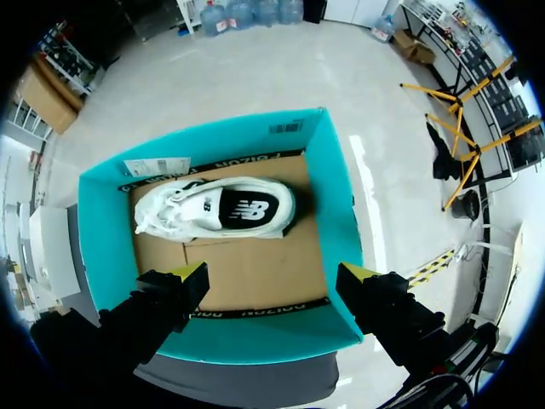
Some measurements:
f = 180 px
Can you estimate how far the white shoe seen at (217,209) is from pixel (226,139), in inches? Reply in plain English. Measured in 3D, the distance from pixel (226,139) to the white shoe seen at (217,209) is 3.5 inches.
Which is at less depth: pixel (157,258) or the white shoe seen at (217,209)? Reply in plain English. Out of pixel (157,258) and the white shoe seen at (217,209), closest to the camera is the white shoe seen at (217,209).
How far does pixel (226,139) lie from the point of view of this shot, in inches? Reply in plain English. The camera sees pixel (226,139) at a depth of 8.5 inches.
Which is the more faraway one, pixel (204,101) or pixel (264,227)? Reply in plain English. Of pixel (204,101) and pixel (264,227), the one with the larger depth is pixel (204,101).
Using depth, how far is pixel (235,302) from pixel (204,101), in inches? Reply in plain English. Going straight from pixel (235,302) to pixel (204,101) covers 55.4 inches.
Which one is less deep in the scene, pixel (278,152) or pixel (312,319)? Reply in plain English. The nearer to the camera, of pixel (278,152) and pixel (312,319), is pixel (312,319).
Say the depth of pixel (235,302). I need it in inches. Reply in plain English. Relative to the camera, pixel (235,302) sits at a depth of 11.6 inches.
